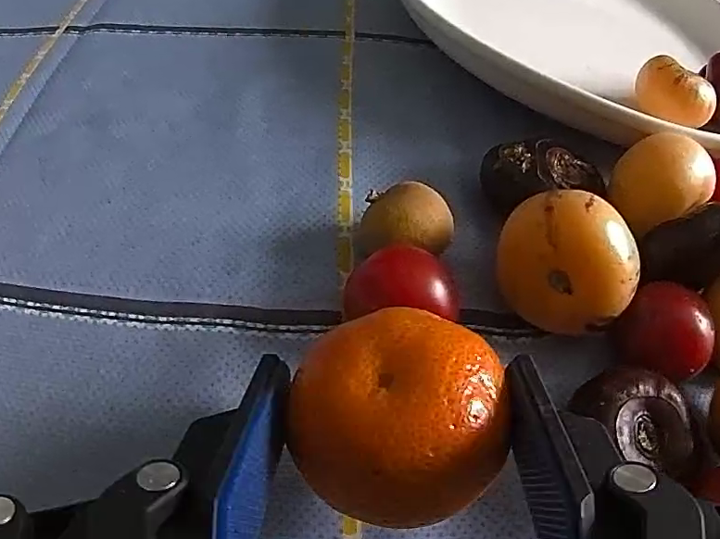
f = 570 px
1. Suppose the tangerine seen at (397, 406) and the dark fruit seen at (665, 331) trade spots. Would the tangerine seen at (397, 406) then be the one farther right in the image?
yes
2. If the camera focused exactly on the tangerine seen at (397, 406), would the dark fruit seen at (665, 331) be blurred because it lies in front of the focus or behind the focus?
behind the focus
3. If the photo is flipped horizontally, on which side of the tangerine seen at (397, 406) would the dark fruit seen at (665, 331) appear: left or right?
left
4. Adding atmospheric haze in post, where far objects fade toward gray, which of the tangerine seen at (397, 406) or the dark fruit seen at (665, 331) would fade more toward gray?
the dark fruit
